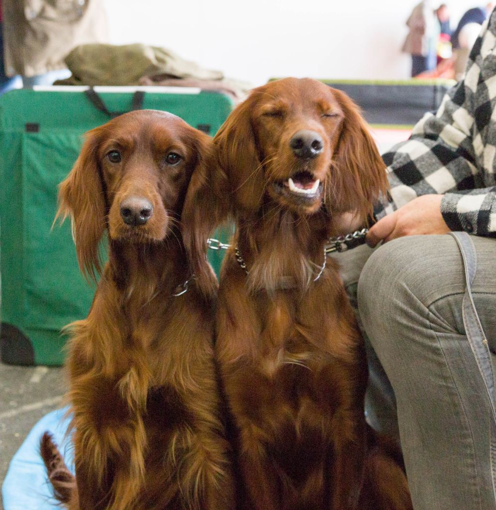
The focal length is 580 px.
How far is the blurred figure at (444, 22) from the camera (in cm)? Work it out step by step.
Opposite edges: (442, 3), (448, 36)
Real span ≈ 33.3 cm
Span in pixels = √((448 - 442)² + (36 - 3)²) = 34 px
Distance = focal length × real span / span in pixels = 580 × 33.3 / 34 = 568.1 cm
